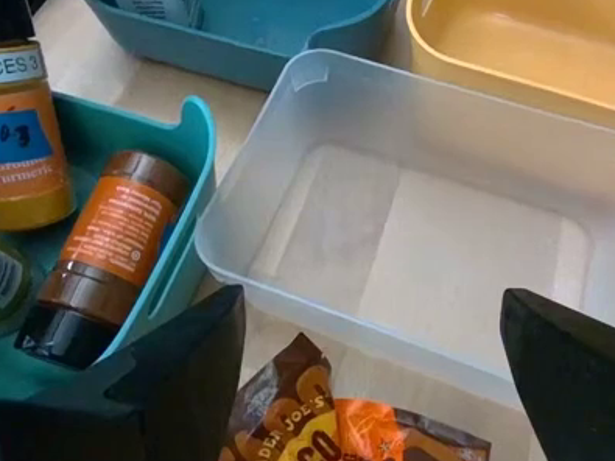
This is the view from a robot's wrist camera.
- depth check: the spot at pixel (419, 168) vs the spot at pixel (349, 397), which is farther
- The spot at pixel (419, 168)
- depth check: the spot at pixel (8, 455) vs the spot at pixel (299, 111), which is farther
- The spot at pixel (299, 111)
- What's the range from the camera to the spot at pixel (534, 98)?
- 22.8 centimetres
- What's the camera's distance to the spot at pixel (587, 181)?
- 25.6 centimetres
- I want to know how far the spot at pixel (162, 186) is from the camera.
- 25.3 centimetres
